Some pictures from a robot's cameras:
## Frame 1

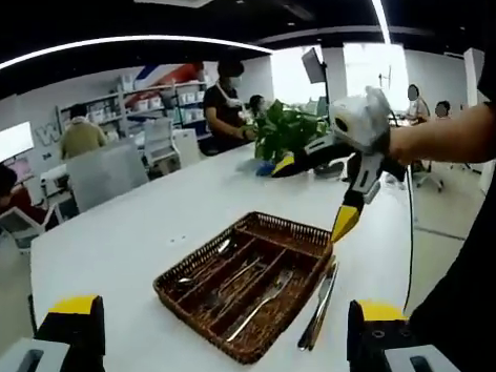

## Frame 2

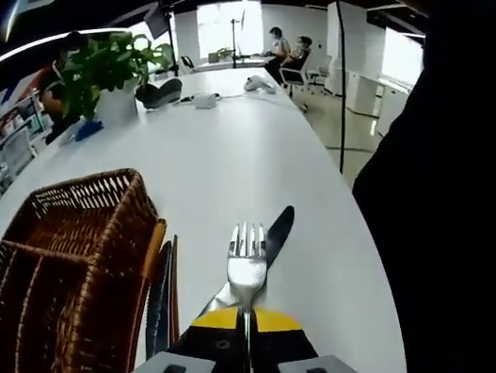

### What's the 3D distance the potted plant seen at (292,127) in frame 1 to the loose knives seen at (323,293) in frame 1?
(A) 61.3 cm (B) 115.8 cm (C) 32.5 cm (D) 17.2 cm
(A) 61.3 cm

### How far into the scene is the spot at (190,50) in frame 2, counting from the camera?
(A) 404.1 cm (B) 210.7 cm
(A) 404.1 cm

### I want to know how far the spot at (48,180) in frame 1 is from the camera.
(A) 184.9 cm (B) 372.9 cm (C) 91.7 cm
(A) 184.9 cm

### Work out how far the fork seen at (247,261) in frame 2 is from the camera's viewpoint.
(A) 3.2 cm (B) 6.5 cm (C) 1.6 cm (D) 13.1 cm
(D) 13.1 cm

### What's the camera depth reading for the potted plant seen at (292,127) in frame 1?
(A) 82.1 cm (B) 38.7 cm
(A) 82.1 cm

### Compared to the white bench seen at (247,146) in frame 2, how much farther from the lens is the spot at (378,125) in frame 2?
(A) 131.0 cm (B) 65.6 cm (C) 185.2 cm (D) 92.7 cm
(C) 185.2 cm

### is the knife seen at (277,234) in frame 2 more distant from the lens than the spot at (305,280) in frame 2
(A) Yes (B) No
(A) Yes

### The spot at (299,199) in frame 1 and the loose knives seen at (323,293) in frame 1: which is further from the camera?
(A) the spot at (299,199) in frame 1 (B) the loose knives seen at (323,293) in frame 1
(A) the spot at (299,199) in frame 1

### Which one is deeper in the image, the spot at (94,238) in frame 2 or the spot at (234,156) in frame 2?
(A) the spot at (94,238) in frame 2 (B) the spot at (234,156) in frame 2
(B) the spot at (234,156) in frame 2

